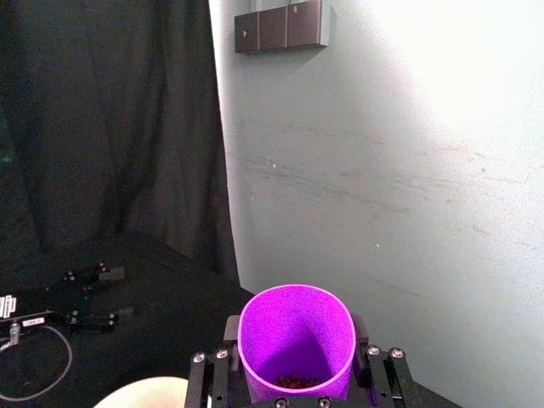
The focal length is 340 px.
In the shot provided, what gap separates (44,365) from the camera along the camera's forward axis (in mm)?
474

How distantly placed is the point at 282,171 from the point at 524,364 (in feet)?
2.15

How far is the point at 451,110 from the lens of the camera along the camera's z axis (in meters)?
0.60

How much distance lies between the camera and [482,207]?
609 millimetres

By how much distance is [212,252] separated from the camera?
3.291 feet

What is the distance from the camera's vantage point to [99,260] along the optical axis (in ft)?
2.53

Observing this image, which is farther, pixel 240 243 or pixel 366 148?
pixel 240 243

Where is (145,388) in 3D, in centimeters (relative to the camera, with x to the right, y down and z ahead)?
(-13.5, 19.9, 35.7)

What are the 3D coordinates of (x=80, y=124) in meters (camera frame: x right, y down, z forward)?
(-0.452, -0.189, 0.785)

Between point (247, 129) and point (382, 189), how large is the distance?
42.3 centimetres

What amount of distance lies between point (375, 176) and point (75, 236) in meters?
0.75

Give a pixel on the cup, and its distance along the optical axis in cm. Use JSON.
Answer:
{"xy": [295, 340], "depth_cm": 15.9}

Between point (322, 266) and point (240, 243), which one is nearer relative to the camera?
point (322, 266)

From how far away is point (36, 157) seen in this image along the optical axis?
74.4cm

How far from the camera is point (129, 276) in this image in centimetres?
70.6

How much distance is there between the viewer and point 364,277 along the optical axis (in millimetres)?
812

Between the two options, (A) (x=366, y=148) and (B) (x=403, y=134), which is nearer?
(B) (x=403, y=134)

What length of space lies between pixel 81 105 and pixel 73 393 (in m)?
0.62
